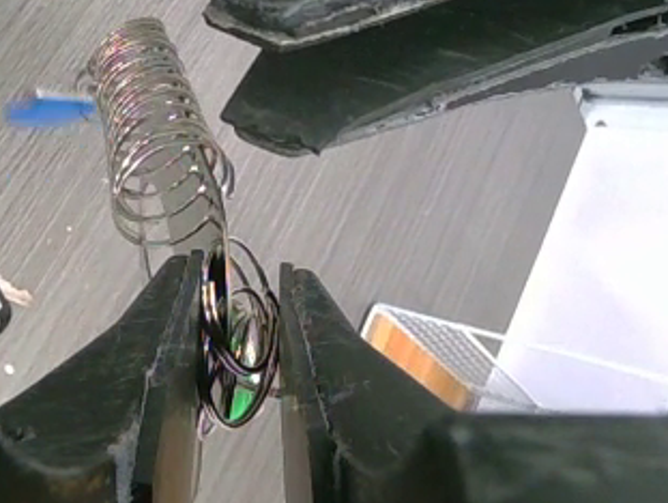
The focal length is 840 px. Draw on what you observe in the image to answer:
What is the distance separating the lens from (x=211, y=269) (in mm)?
139

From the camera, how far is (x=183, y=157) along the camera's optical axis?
15.3 centimetres

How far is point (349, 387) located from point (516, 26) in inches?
3.21

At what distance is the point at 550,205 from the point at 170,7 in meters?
0.589

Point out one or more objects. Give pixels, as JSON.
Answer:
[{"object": "blue key", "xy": [54, 108]}, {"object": "keyring", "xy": [155, 147]}]

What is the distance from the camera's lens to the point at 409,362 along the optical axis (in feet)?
2.409

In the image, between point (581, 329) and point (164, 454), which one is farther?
point (581, 329)

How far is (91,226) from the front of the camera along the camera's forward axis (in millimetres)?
460

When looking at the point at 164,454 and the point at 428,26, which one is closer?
the point at 164,454

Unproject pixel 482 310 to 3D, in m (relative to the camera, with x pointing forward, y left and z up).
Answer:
(0.856, -0.144, -0.057)

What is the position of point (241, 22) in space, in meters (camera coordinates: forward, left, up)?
(0.116, 0.013, 0.032)

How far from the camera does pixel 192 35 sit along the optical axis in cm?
49.7

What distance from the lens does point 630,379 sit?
0.849 m

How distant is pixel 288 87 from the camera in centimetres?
14.0

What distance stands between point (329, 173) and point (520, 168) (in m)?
0.323

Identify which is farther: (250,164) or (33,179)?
(250,164)

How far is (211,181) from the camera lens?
148 mm

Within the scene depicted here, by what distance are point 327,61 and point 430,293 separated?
0.637 metres
